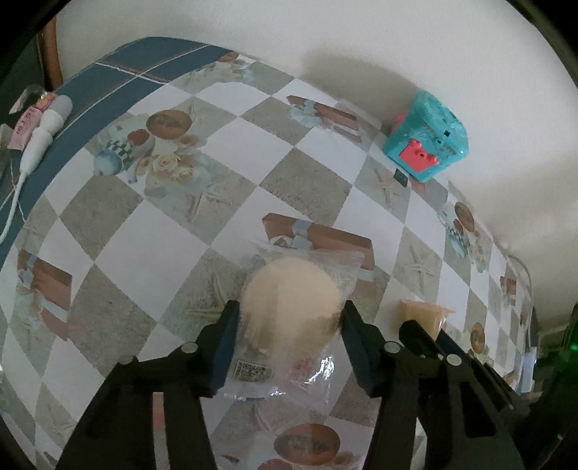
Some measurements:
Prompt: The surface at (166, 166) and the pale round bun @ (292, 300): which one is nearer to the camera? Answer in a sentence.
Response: In the comparison between the surface at (166, 166) and the pale round bun @ (292, 300), the closer to the camera is the pale round bun @ (292, 300).

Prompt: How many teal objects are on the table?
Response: Just one

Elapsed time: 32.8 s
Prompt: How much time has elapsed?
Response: The elapsed time is 32.8 s.

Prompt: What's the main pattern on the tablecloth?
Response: Grey and white checks

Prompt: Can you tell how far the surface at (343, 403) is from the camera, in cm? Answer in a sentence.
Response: Along the camera's viewing axis, the surface at (343, 403) is 12.9 centimetres out.

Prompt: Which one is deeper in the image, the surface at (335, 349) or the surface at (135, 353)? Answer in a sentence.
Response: For the surface at (135, 353) versus the surface at (335, 349), the deeper object is the surface at (335, 349).

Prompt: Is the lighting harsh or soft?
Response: Soft and fairly dim

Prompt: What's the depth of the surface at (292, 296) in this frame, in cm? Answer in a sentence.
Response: In this image, the depth of the surface at (292, 296) is roughly 11.1 centimetres.

